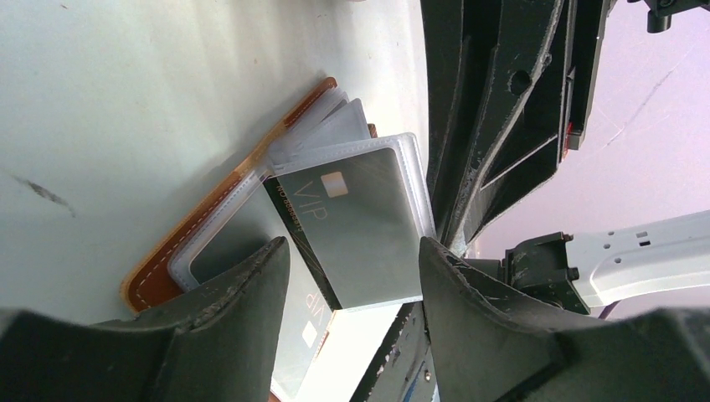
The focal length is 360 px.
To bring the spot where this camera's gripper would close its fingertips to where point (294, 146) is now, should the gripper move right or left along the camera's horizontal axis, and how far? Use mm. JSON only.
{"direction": "left", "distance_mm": 26}

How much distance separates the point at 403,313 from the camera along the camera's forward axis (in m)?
0.323

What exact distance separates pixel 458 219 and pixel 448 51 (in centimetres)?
7.3

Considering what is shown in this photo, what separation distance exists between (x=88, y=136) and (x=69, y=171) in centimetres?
1.1

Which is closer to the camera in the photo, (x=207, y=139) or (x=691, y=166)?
(x=207, y=139)

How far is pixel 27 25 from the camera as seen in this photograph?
85mm

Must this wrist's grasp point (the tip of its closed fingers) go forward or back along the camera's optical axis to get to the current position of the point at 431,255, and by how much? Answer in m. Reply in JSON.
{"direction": "back", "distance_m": 0.026}

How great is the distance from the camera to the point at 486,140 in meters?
0.150

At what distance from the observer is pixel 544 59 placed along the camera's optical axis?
136 millimetres

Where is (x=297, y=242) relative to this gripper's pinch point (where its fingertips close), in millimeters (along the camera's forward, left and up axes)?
(13, 25, 0)

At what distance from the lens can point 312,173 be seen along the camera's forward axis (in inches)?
5.64

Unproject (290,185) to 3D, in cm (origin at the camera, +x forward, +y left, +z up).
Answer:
(14.7, 2.7, 0.7)

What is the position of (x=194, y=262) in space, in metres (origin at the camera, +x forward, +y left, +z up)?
(0.119, 0.054, -0.020)

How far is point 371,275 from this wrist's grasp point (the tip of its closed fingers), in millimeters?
26

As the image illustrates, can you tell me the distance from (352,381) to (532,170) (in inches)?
6.55

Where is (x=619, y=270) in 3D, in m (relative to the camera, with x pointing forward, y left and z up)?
(0.331, -0.245, -0.064)

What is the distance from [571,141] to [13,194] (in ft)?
0.701

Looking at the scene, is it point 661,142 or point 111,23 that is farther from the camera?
point 661,142

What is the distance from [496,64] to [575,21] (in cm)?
4.5

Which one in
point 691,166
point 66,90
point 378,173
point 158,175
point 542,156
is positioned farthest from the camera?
point 691,166

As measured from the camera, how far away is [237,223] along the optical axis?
0.136 meters

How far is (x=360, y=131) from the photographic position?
0.176 metres

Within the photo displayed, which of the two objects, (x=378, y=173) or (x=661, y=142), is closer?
(x=378, y=173)

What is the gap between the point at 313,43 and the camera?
0.654 feet

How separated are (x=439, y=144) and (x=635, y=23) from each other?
23.25 inches

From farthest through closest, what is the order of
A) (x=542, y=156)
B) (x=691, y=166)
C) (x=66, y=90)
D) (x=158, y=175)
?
(x=691, y=166) → (x=542, y=156) → (x=158, y=175) → (x=66, y=90)

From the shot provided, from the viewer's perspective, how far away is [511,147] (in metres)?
0.170
